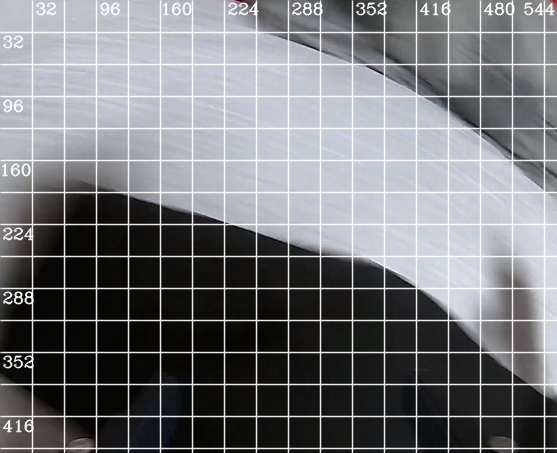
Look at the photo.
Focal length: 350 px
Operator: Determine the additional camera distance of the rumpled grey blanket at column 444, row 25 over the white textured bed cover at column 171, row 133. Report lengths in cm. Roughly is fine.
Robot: Behind the white textured bed cover at column 171, row 133, at a greater camera distance, sits the rumpled grey blanket at column 444, row 25, by 9 centimetres.
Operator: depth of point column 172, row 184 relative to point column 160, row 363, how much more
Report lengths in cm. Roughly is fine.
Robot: How much farther point column 172, row 184 is than point column 160, row 363 from the camera: 5 centimetres.
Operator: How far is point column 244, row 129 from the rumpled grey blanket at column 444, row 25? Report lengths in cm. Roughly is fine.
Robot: The rumpled grey blanket at column 444, row 25 lies at a distance from point column 244, row 129 of about 27 centimetres.
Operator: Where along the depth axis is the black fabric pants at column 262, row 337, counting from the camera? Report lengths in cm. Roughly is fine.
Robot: Relative to the camera, the black fabric pants at column 262, row 337 sits at a depth of 17 centimetres.
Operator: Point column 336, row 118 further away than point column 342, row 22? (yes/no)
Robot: No
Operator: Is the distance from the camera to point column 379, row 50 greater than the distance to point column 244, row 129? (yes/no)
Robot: Yes
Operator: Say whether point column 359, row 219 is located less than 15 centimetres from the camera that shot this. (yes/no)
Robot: No
